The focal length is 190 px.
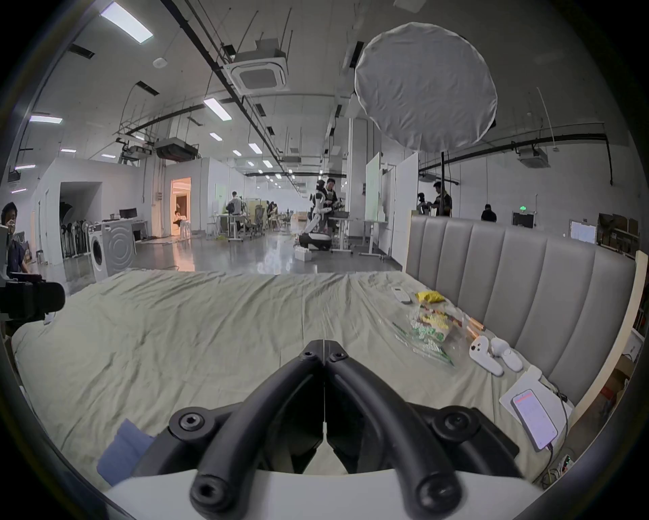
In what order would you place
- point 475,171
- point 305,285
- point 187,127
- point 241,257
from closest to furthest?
1. point 305,285
2. point 241,257
3. point 187,127
4. point 475,171

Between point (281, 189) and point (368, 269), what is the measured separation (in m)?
5.484

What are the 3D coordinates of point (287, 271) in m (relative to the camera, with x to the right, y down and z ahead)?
(-0.546, 0.157, 2.783)

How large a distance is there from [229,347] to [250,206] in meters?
6.575

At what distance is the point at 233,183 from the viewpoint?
6720 mm

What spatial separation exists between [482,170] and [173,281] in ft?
28.574

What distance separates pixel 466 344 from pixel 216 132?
28.566 feet

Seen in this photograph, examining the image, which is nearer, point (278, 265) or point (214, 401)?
point (214, 401)

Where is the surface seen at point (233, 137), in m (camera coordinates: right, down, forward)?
(-3.635, -4.874, 6.049)

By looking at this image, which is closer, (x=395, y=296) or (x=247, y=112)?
(x=395, y=296)

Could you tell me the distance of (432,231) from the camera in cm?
83.4

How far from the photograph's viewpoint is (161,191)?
539.5cm

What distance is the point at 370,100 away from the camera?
89.3cm

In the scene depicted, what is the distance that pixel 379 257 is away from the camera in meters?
3.798

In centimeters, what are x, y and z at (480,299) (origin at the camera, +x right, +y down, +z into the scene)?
(55.3, 13.8, 52.8)

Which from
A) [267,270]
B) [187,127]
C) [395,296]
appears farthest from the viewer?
[187,127]

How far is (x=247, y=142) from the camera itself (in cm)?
631.6

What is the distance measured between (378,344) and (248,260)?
323.6 cm

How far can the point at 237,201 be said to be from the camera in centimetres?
580.9

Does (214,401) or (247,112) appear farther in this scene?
(247,112)

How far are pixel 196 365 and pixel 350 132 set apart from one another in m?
6.793

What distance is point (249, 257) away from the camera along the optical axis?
141.46 inches

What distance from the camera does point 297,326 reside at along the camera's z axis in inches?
21.88
